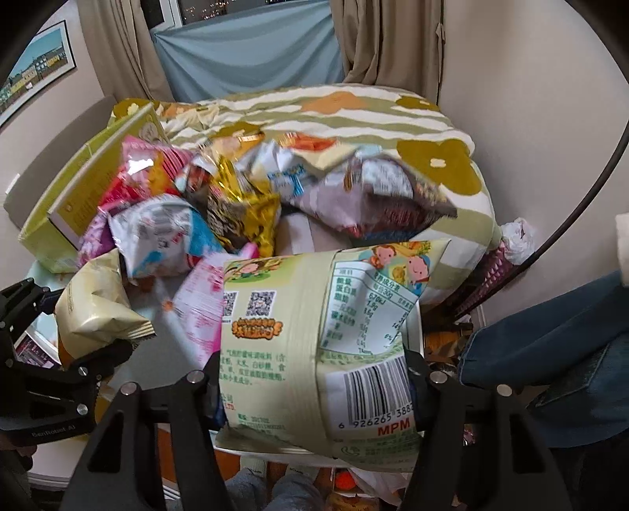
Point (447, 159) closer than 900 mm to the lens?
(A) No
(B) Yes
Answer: B
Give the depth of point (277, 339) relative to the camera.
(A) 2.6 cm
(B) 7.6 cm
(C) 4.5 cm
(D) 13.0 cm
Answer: B
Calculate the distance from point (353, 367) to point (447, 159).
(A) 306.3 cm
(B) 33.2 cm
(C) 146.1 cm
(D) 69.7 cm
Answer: D
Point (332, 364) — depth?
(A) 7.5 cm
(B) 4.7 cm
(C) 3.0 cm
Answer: A
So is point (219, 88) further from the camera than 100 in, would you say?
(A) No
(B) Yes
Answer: A
